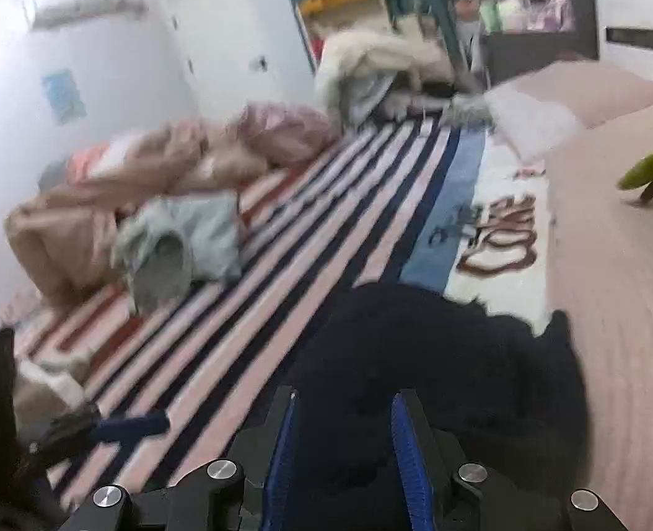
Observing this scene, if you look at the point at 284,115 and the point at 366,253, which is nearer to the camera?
the point at 366,253

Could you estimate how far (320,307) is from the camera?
0.48 meters

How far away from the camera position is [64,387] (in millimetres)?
425

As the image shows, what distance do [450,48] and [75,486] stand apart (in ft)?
9.64

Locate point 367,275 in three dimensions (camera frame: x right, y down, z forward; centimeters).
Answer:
(5.4, 1.3, 51.0)

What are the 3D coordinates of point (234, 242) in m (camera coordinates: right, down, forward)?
(-0.161, -0.042, 0.658)

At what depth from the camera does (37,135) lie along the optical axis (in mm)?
1990

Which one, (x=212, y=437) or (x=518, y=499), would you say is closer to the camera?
(x=518, y=499)

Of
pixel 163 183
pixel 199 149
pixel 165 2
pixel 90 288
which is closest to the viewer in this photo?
pixel 90 288

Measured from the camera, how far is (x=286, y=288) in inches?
21.54

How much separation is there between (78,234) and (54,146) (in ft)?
7.03

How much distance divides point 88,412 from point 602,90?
0.97 meters

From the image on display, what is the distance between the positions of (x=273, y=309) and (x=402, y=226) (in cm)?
24.5

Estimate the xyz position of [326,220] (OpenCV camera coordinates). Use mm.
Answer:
(0, -84, 711)

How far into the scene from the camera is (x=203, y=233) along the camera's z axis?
2.133 ft

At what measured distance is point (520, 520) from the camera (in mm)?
55

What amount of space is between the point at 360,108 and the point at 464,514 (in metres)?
1.85

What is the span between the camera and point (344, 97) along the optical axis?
1.71 m

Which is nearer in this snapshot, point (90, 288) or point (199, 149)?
point (90, 288)

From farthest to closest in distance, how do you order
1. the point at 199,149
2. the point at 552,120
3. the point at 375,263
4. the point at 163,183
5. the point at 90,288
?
the point at 199,149 > the point at 163,183 > the point at 90,288 > the point at 552,120 > the point at 375,263

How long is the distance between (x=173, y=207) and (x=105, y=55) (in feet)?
9.49

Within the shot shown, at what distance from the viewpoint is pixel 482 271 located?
0.43 m

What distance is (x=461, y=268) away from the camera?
450 mm
